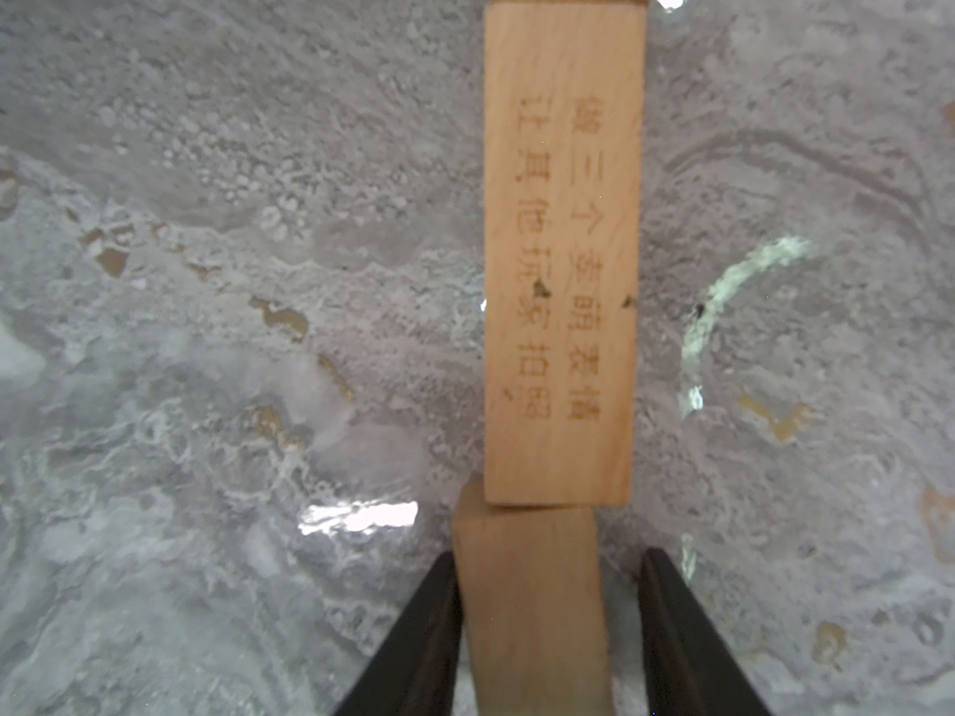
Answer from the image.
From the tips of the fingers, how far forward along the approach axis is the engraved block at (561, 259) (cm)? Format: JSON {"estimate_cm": 0.9}
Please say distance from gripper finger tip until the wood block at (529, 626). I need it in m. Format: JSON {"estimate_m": 0.014}
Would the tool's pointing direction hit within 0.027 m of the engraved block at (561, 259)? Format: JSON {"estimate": false}
